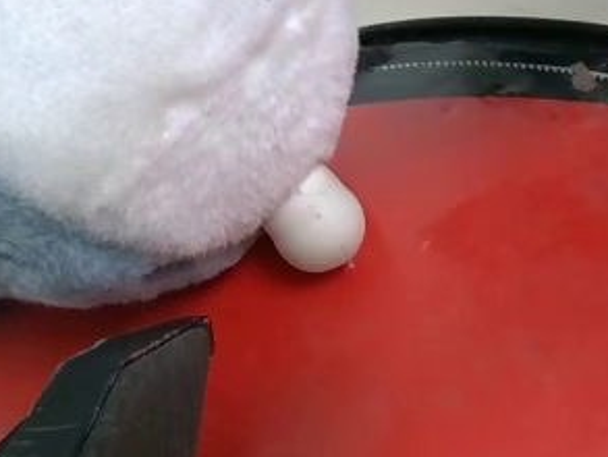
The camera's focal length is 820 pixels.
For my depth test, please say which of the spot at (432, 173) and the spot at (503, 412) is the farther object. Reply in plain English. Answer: Between the spot at (432, 173) and the spot at (503, 412), the one lying at greater depth is the spot at (432, 173).
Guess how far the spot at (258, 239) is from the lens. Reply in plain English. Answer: Seen from the camera, the spot at (258, 239) lies at a depth of 0.130 meters.
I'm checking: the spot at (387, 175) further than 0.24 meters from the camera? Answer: nope
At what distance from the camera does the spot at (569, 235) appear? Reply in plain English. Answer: From the look of it, the spot at (569, 235) is 0.119 meters from the camera.
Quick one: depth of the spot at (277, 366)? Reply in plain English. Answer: The distance from the camera to the spot at (277, 366) is 0.114 meters.
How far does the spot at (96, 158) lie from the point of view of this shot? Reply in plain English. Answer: Looking through the camera, the spot at (96, 158) is about 0.096 meters away.
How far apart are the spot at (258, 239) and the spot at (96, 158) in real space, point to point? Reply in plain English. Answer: The spot at (96, 158) lies at a distance from the spot at (258, 239) of about 0.039 meters.
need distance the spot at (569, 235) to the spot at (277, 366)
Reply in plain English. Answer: The distance separating the spot at (569, 235) and the spot at (277, 366) is roughly 0.047 meters.
